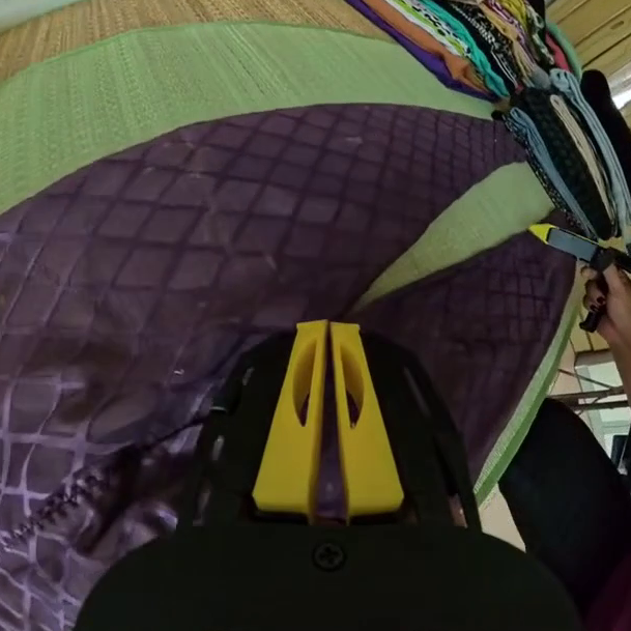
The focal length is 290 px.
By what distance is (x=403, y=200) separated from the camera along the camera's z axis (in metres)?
0.30

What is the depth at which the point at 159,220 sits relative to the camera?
202 mm

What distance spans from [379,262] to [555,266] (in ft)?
1.38

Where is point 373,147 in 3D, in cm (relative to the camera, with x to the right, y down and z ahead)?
(6.7, -20.3, 31.6)

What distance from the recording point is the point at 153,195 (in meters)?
0.21

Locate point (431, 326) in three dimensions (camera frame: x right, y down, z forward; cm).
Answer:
(10.7, 1.0, 25.7)

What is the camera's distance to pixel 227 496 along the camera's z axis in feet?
0.20

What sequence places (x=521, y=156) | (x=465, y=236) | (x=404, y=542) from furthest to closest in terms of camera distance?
(x=521, y=156), (x=465, y=236), (x=404, y=542)

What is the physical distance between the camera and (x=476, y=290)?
29.9 centimetres

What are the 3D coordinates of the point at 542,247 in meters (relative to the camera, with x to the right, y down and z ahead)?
(0.410, -0.132, 0.425)

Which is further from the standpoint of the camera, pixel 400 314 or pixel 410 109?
pixel 410 109

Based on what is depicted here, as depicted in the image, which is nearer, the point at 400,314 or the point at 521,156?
the point at 400,314

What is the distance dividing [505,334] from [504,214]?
244 millimetres

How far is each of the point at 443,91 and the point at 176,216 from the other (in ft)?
2.17

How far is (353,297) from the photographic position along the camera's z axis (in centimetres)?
24.3

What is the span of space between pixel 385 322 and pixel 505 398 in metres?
0.17

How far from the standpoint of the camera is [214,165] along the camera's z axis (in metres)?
0.23

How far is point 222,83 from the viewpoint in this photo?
27.6cm

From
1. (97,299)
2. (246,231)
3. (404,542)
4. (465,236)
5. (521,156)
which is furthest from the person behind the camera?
(521,156)

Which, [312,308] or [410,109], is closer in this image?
[312,308]

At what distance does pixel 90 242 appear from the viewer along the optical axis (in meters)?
0.18

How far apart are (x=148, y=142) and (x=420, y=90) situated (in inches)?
20.25

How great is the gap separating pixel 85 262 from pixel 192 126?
0.17 metres
